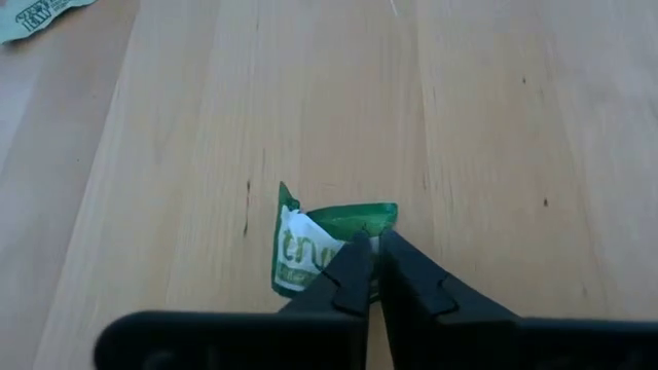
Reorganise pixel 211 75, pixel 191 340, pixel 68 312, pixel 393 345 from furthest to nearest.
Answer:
pixel 211 75, pixel 68 312, pixel 393 345, pixel 191 340

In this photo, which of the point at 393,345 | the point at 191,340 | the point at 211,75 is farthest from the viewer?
the point at 211,75

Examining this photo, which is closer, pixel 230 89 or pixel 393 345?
pixel 393 345

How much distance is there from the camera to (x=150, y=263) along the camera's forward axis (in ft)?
0.364

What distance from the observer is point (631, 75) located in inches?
4.17

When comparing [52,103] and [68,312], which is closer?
[68,312]

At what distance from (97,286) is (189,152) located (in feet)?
0.178

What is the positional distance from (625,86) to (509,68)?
0.035 meters

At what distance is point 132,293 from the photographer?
10.9 centimetres

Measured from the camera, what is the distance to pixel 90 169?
0.126 metres

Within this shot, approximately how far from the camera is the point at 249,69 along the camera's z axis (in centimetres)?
12.9

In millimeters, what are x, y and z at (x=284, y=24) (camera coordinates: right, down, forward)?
(-19, -66, 134)

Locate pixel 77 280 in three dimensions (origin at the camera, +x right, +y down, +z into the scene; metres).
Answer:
(-0.087, 0.031, 0.113)

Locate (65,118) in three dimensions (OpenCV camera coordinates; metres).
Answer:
(-0.109, -0.029, 0.135)

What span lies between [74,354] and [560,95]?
177mm

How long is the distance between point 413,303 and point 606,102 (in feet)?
0.313

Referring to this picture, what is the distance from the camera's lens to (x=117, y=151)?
126mm

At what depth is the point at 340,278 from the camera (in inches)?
2.82

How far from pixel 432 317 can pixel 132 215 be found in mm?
107

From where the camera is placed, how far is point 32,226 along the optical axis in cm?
12.1

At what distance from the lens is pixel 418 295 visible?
0.064m

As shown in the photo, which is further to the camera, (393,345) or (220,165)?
(220,165)

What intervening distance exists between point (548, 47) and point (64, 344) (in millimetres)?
189
